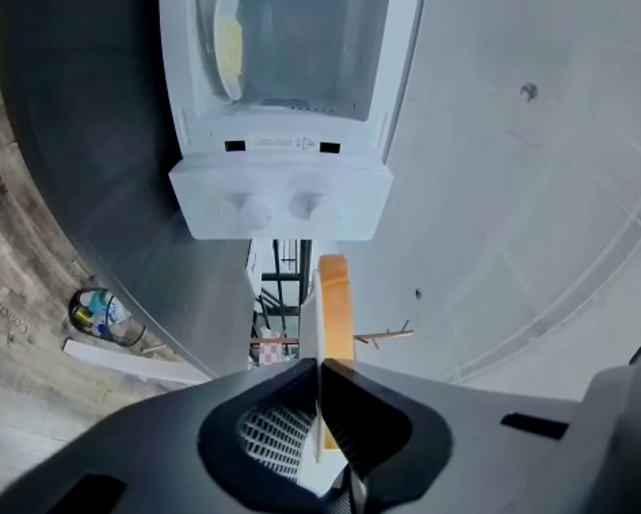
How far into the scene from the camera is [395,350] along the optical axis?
12.939ft

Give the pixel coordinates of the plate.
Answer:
(316,319)

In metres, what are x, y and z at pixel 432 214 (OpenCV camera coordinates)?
(2.073, -0.781, 3.498)

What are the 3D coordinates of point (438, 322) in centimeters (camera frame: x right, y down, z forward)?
(217.2, 118.9, 339.4)

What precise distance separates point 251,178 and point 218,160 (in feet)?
0.134

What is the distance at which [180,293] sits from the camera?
24.0 cm

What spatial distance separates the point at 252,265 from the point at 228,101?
1.771 ft

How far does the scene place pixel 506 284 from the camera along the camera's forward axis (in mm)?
2142

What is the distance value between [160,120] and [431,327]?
435.4cm

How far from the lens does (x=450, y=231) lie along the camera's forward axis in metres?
3.136

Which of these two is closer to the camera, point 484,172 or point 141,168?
point 141,168

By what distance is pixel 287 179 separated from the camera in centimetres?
20.4

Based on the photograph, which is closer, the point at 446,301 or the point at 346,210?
the point at 346,210

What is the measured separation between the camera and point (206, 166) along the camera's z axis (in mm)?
186

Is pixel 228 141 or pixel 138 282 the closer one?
pixel 138 282

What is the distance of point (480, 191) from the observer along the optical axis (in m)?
2.476

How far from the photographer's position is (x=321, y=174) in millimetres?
205

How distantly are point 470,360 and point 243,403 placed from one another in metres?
3.728
